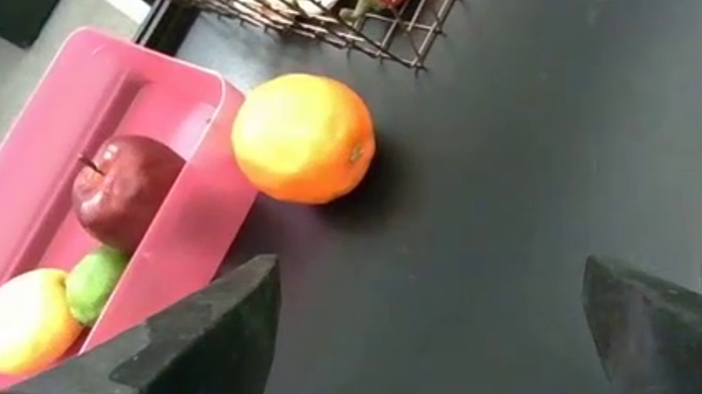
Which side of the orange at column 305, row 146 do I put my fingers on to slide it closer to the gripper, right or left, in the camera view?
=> Left
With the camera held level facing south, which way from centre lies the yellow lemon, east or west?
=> East
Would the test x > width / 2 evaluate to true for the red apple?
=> No
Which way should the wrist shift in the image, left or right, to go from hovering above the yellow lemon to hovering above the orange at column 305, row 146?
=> Right
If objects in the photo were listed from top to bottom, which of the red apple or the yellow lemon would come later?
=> The yellow lemon
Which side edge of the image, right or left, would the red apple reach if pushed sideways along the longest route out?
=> Right
